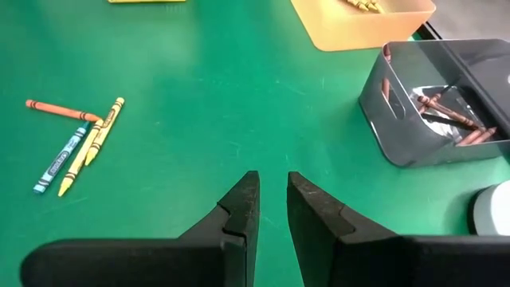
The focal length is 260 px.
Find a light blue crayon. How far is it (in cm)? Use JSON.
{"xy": [50, 172], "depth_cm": 26.1}
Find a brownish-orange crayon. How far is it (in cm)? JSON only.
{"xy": [45, 107], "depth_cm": 30.0}
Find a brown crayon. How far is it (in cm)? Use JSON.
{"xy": [424, 100], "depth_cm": 35.3}
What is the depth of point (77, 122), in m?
0.301
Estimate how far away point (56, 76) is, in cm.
33.4
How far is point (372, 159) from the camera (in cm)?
31.6
